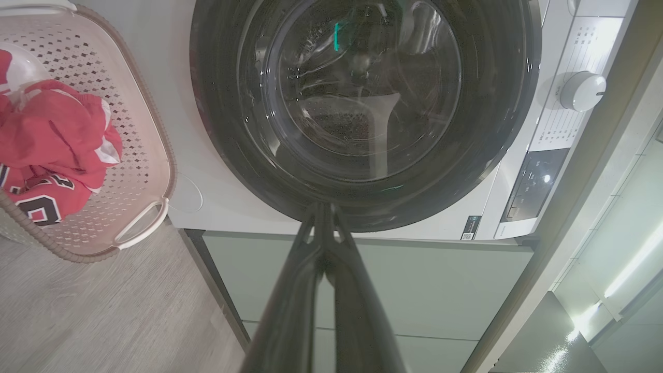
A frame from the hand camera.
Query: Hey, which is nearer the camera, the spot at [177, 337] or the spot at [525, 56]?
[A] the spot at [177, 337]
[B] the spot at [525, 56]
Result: B
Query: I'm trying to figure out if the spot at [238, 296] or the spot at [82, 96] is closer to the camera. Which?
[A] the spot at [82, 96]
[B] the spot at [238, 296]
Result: A
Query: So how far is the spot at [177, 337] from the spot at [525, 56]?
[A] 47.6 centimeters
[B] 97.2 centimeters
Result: B
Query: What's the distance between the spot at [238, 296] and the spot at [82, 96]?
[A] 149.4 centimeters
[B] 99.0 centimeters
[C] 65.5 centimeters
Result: C
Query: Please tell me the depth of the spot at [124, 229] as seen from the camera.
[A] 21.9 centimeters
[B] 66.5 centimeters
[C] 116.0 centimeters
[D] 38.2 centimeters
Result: D
